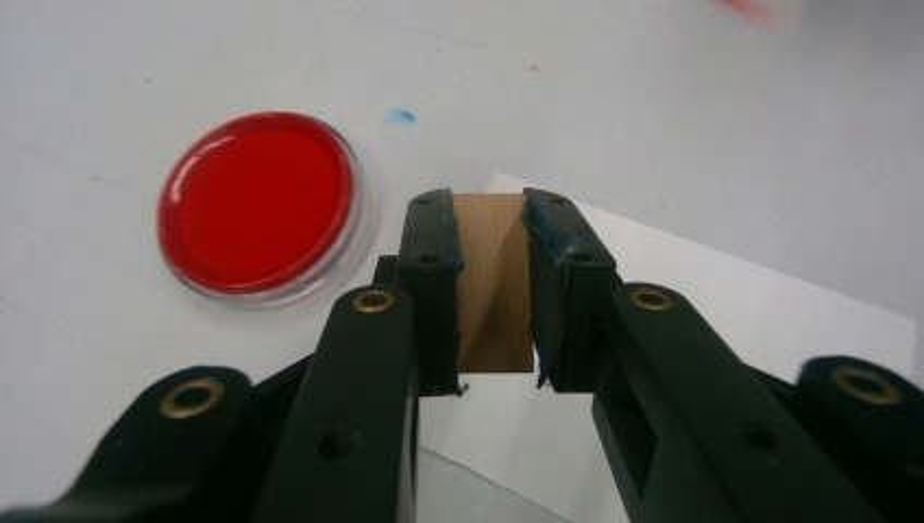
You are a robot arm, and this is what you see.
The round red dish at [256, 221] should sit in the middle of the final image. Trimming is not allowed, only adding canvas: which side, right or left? left
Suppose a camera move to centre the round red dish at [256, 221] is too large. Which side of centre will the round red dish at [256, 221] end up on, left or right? right
